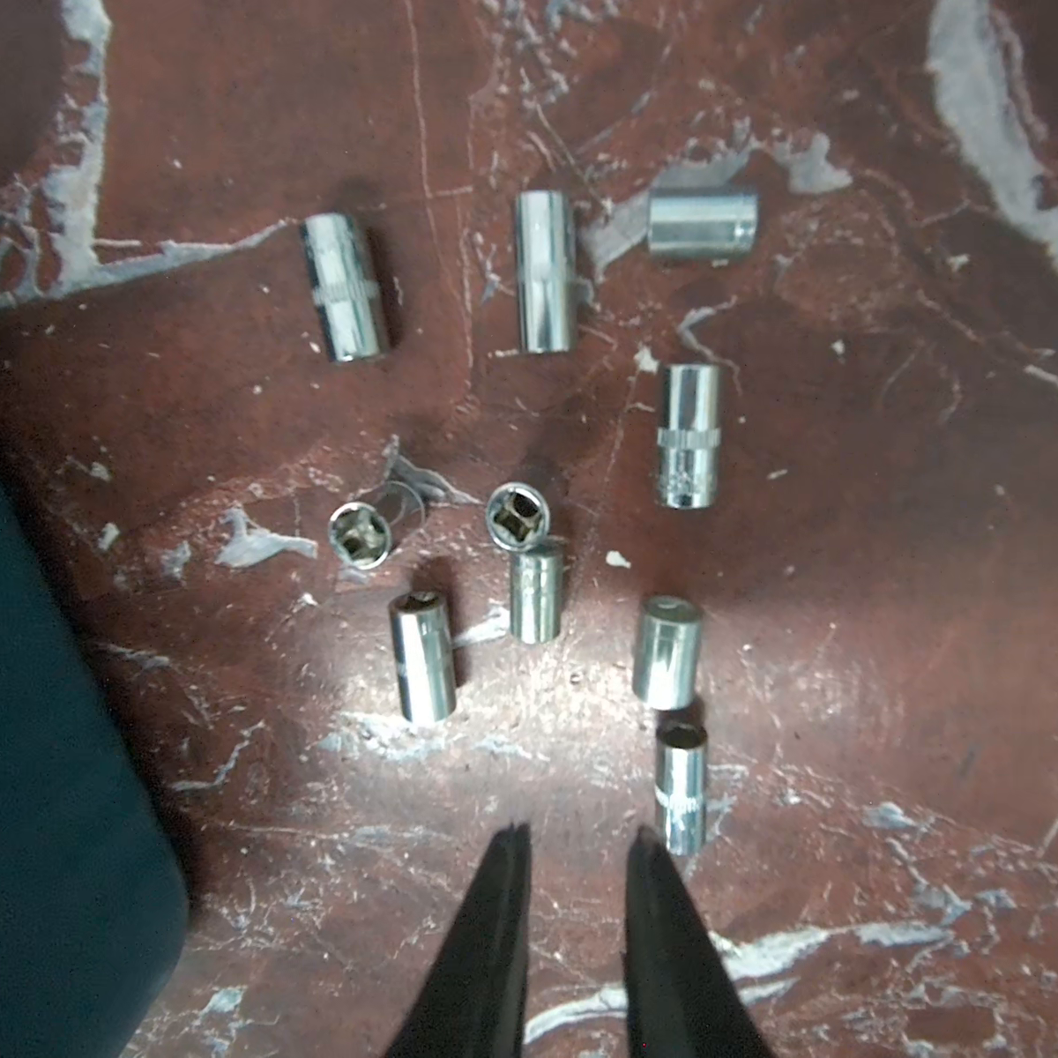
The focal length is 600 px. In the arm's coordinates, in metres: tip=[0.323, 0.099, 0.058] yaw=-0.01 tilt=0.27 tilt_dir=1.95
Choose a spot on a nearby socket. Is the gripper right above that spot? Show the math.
Nearby socket: at (678, 789)
Going straight down, the gripper lands at: (597, 701)
Offset right in the image ≈ 0.020 m
Offset up in the image ≈ -0.013 m
Image right, in the arm's axes = (cos(yaw), sin(yaw)) = (cos(-0.01), sin(-0.01)) = (1.000, -0.010)
Image up, in the arm's axes = (-sin(yaw), cos(yaw)) = (0.010, 1.000)
Move = offset right * image right + offset up * image up = 0.020 * (1.000, -0.010) + (-0.013) * (0.010, 1.000) = (0.020, -0.013) m
New position = tip + move = (0.323, 0.099) + (0.020, -0.013) = (0.343, 0.086) m
Distance to move = sqrt(0.020^2 + (-0.013)^2) = 0.024 m
Lined up (within 0.02 m)? 0.024 >= 0.02, so no
